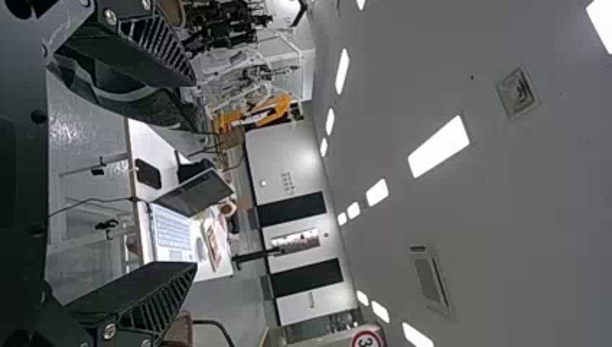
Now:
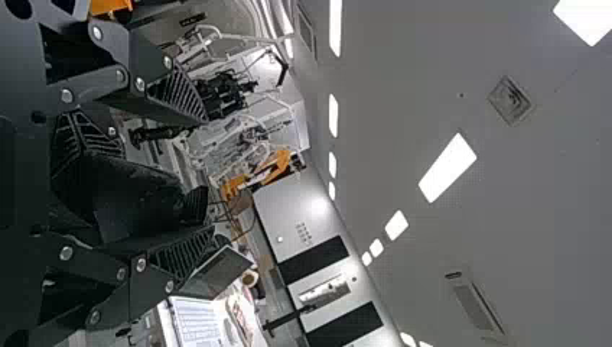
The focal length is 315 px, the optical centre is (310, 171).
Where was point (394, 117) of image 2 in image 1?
[401, 86]
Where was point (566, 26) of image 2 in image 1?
[594, 30]
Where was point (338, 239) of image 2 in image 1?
[319, 194]
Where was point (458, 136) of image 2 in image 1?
[457, 118]
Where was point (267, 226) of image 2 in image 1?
[253, 167]
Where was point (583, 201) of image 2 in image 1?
[553, 204]
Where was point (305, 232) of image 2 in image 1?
[289, 181]
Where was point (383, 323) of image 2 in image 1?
[343, 279]
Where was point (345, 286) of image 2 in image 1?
[316, 240]
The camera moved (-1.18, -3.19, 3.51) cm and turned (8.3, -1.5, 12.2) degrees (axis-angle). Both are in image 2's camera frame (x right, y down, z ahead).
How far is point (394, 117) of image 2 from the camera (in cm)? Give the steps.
In image 1: (401, 86)
Lens distortion: small
Corrected for the turn = (401, 86) rotated by (-8.3, 1.5, -12.2) degrees = (392, 115)
Shift in x = 392 − 394 = -2 px, too small to triangulate
Estimated depth ≈ 368.3 cm
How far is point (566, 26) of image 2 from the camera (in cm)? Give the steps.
In image 1: (594, 30)
Lens distortion: small
Corrected for the turn = (594, 30) rotated by (-8.3, 1.5, -12.2) degrees = (560, 25)
Shift in x = 560 − 566 = -6 px, too small to triangulate
Estimated depth ≈ 151.9 cm
